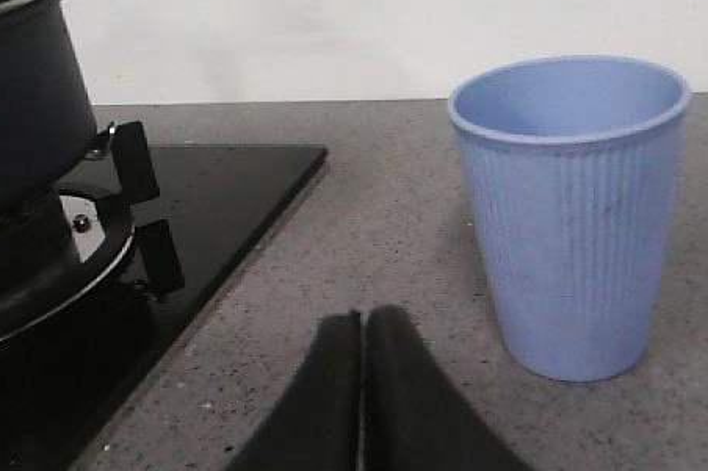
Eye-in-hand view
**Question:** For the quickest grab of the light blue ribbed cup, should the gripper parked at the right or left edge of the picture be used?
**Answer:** right

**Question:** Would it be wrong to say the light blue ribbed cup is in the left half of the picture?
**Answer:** yes

